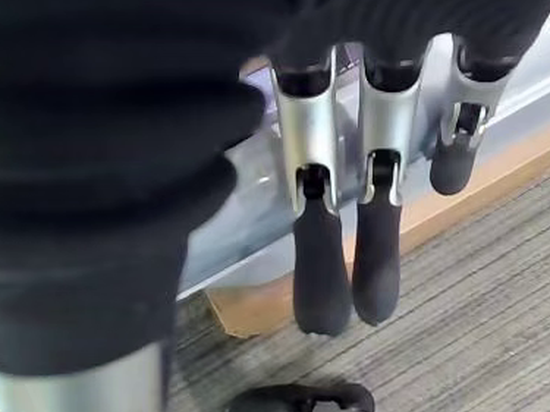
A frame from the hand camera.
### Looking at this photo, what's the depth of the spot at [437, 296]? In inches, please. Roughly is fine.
Roughly 26 in.

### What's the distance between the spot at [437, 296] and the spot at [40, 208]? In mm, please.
approx 676 mm

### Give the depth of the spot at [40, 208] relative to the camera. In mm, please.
About 62 mm.

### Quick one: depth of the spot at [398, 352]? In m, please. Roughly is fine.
Approximately 0.65 m.

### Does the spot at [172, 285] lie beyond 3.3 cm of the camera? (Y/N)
Y

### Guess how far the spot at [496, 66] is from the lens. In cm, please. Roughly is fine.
It's 11 cm away.

